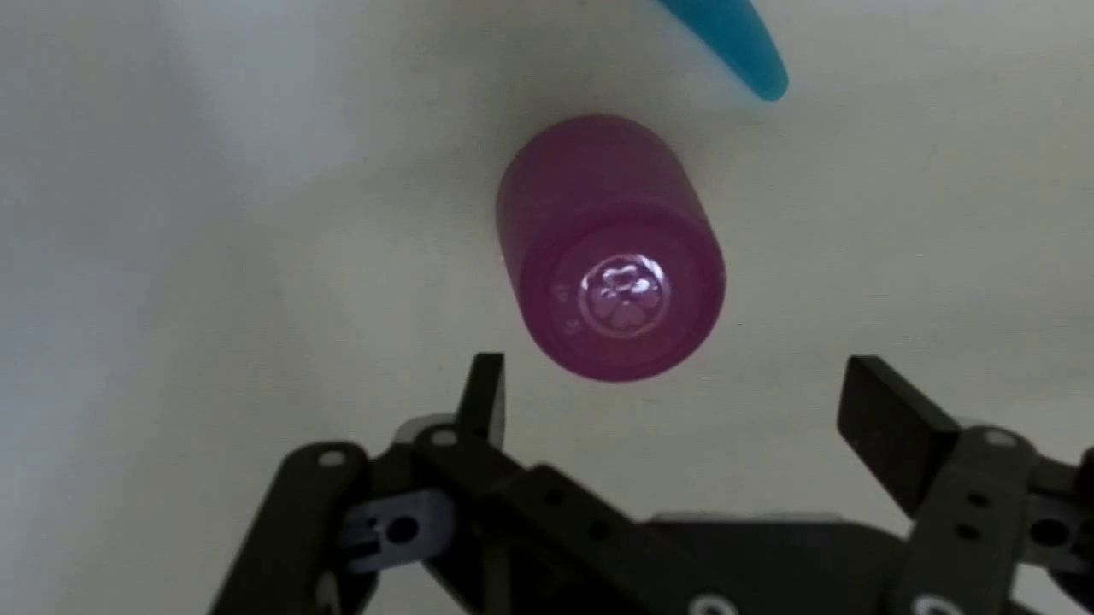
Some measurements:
Query: In the real world, how wide is the purple cup located at (609, 244)?
Result: about 0.052 metres
